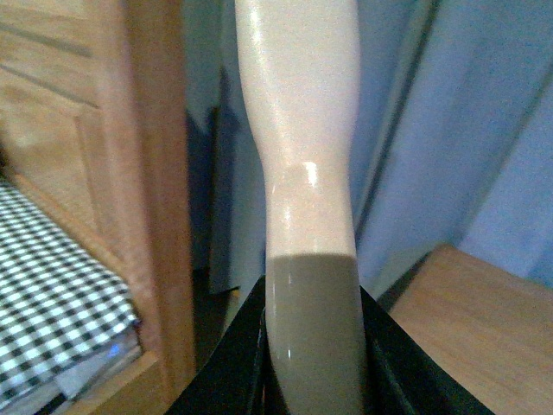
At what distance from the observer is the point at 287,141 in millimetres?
90

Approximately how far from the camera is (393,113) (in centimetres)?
51.8

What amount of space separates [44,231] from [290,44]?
606 mm

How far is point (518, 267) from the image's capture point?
2.072 feet

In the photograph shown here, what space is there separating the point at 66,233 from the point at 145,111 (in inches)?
13.86

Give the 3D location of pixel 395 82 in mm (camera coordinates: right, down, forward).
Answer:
(173, -188, 499)

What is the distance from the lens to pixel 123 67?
28.6 cm

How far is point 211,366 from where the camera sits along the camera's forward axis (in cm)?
6.6

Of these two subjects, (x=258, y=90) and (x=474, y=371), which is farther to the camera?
(x=474, y=371)

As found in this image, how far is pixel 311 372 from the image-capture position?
7.0 centimetres

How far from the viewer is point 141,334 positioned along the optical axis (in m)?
0.451

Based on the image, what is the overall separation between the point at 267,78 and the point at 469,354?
52.8 centimetres

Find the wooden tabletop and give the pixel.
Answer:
(470, 332)

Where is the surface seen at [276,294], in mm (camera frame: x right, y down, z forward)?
(0, 19, 77)

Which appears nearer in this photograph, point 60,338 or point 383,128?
point 60,338

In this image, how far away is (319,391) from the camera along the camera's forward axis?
0.069 m

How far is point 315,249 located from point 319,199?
0.043 ft
